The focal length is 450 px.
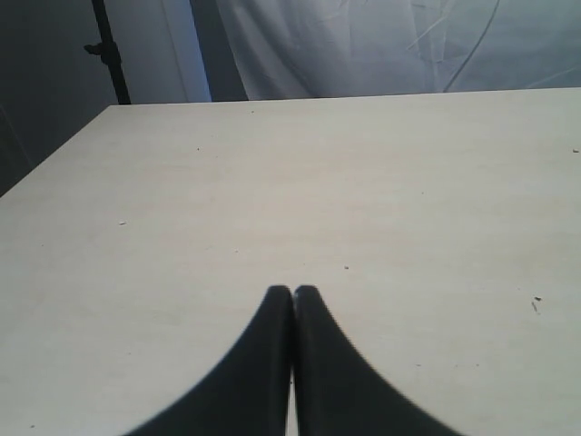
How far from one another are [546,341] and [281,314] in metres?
0.269

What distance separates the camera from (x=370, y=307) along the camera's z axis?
0.334 metres

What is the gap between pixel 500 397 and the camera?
0.268 metres

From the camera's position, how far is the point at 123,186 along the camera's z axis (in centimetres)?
52.0

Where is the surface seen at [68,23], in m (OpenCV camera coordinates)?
(-0.450, -0.355, 0.920)

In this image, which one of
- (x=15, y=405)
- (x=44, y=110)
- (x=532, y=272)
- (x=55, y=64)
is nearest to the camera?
(x=15, y=405)

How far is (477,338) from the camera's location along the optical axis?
303 mm

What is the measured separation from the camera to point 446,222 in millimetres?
406

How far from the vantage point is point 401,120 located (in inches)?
23.22

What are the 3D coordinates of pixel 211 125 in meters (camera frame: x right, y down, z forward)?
(-0.111, -0.103, 0.638)

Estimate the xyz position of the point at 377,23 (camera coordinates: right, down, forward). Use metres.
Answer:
(0.148, -0.293, 0.757)

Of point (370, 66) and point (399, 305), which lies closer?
point (399, 305)

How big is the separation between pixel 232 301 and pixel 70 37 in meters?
0.829

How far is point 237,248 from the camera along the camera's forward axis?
40.7 cm

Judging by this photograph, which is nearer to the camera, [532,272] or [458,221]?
[532,272]

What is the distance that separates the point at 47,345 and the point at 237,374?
0.324m

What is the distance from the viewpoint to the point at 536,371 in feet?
0.914

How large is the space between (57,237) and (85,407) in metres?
0.210

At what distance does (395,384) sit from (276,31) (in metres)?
0.726

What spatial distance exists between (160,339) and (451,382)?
0.202 m

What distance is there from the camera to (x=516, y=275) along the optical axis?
0.346 m

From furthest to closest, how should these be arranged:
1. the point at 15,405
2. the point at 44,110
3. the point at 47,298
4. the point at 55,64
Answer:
the point at 44,110 > the point at 55,64 > the point at 47,298 > the point at 15,405

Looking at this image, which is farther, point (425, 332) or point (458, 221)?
point (458, 221)
